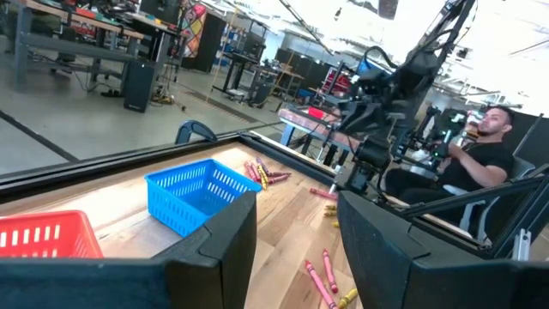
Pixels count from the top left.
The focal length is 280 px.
Camera's-eye view: which sideways move, right or left, would risk hitting the crayon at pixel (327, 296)? Answer: right
If the left half of the photo were blacked out, could you still see the part of the orange basket at pixel (45, 234)? Answer: no
